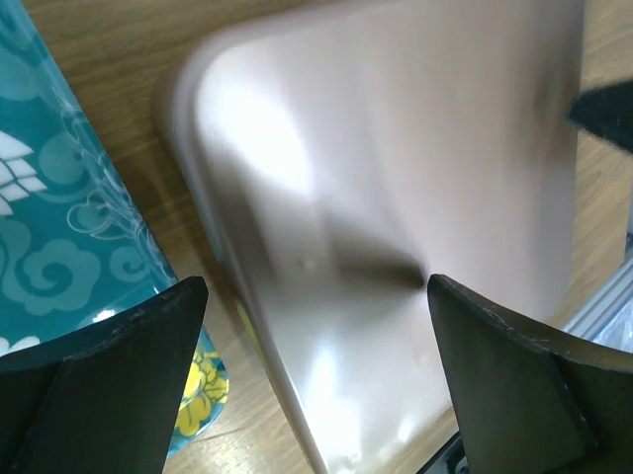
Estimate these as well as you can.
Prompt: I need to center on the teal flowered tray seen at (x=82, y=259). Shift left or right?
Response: left

